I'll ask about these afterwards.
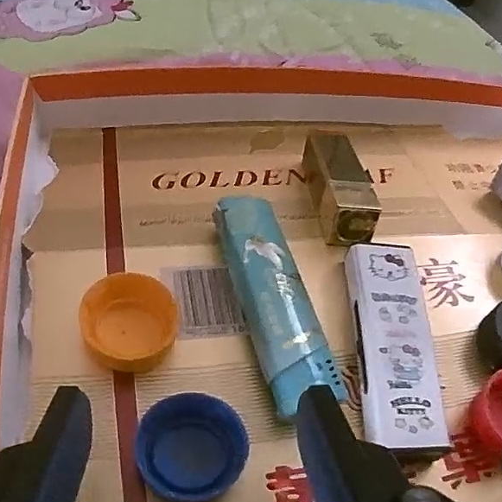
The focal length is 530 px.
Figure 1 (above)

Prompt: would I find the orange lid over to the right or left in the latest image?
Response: left

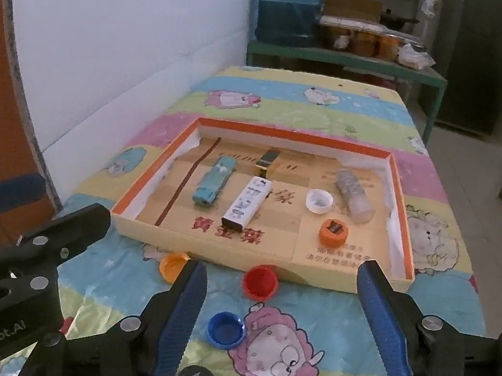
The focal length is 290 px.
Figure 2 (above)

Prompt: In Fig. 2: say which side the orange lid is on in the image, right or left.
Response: right

